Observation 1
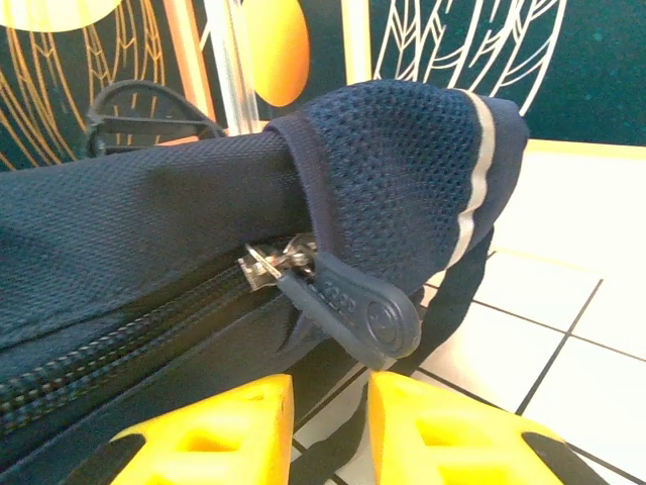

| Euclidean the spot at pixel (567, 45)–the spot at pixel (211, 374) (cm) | 41 |
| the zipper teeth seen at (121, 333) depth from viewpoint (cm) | 8 |
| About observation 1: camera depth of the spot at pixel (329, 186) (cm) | 9 |
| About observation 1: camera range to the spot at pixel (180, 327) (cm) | 9 |
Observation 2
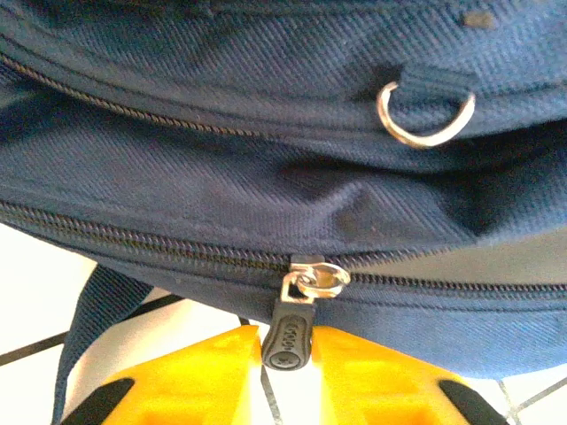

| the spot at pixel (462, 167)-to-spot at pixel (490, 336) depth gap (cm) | 2 |
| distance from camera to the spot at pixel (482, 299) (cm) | 10 |
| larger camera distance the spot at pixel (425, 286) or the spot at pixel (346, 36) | spot at pixel (425, 286) |
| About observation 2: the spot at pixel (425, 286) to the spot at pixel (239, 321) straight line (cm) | 8 |
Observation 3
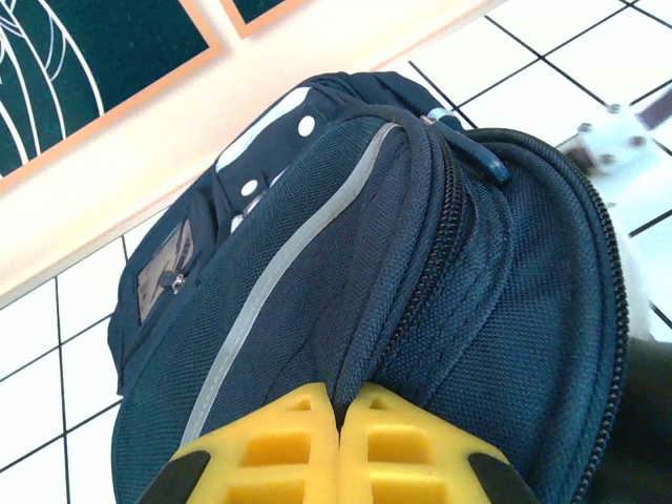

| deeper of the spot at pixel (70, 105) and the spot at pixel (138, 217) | spot at pixel (138, 217) |
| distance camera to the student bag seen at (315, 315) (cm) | 11 |
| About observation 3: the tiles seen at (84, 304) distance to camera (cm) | 47 |
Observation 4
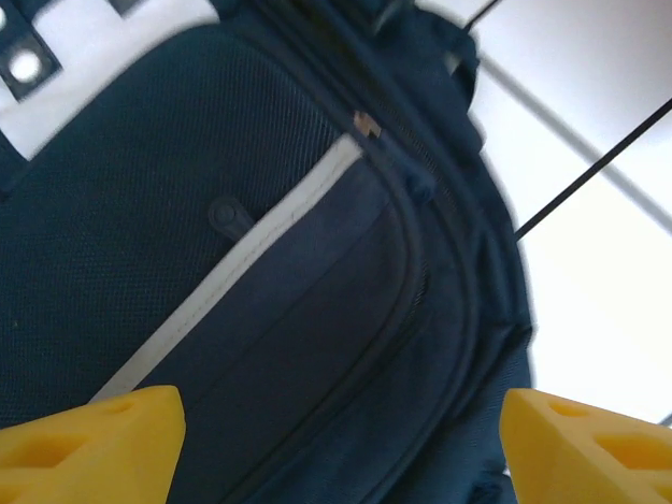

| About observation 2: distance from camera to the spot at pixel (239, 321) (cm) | 14 |
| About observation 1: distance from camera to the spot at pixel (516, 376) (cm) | 27 |
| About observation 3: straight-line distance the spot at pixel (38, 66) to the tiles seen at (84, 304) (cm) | 25 |
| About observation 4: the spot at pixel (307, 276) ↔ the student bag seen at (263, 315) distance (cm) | 2 |
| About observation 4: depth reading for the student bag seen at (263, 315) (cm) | 14 |
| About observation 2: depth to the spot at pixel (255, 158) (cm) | 9 |
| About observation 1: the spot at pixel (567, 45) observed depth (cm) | 35 |
